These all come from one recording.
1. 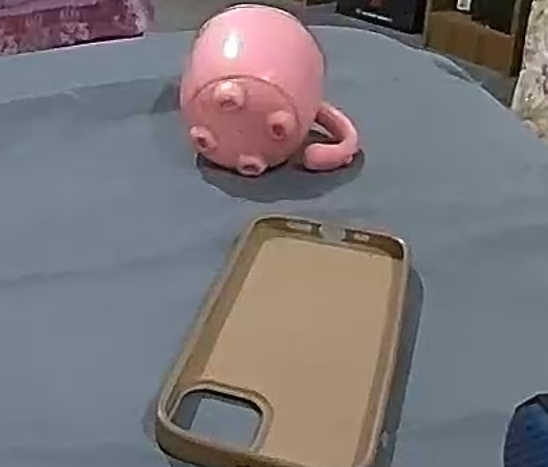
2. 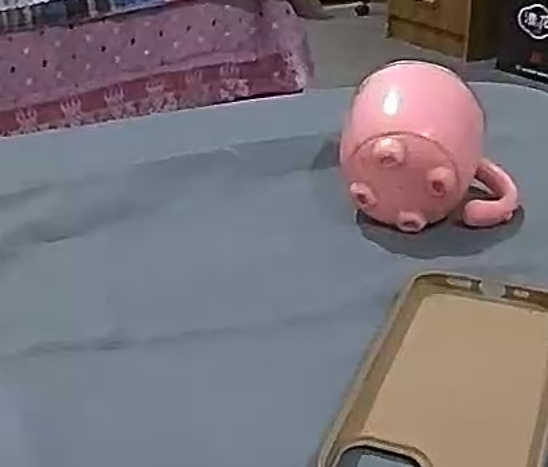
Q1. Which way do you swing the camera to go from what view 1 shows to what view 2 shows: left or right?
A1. Left.

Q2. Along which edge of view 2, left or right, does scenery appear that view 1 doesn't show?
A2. Left.

